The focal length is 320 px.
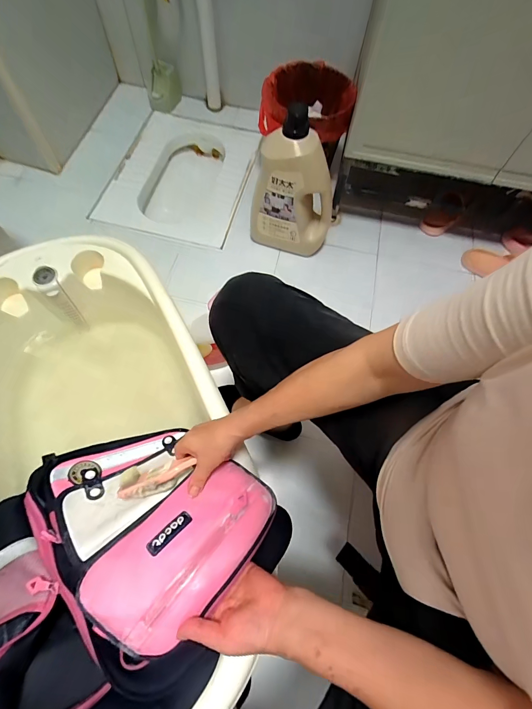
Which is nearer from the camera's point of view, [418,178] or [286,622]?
[286,622]

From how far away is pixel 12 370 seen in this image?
0.70 meters

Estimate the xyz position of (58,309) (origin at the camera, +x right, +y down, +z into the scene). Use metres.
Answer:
(-0.479, -0.105, 0.747)

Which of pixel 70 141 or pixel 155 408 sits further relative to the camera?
pixel 70 141

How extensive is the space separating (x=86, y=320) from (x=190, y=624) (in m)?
0.69

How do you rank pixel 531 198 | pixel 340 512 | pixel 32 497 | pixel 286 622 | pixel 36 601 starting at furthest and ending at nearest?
pixel 531 198 → pixel 340 512 → pixel 32 497 → pixel 36 601 → pixel 286 622

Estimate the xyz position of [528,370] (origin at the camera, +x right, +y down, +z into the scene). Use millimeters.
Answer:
(158, 9, 194)

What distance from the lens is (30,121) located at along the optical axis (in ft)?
2.99

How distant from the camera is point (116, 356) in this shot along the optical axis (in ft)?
2.65

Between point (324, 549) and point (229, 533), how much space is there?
383 mm

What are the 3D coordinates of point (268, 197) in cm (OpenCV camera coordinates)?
(0.5, -39.8, 81.8)

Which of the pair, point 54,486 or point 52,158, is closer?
point 54,486

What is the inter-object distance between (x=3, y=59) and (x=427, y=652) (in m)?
1.36

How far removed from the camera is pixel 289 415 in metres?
0.38

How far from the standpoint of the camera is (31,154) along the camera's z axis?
989mm

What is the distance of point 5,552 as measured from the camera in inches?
17.26

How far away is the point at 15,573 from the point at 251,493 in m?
0.34

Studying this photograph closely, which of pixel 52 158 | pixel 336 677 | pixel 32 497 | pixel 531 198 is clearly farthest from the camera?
pixel 52 158

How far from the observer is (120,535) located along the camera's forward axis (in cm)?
43.6

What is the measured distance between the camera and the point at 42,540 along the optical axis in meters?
0.46

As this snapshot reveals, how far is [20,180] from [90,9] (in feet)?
1.85

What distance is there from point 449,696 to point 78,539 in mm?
437

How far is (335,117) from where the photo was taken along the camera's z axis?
830mm
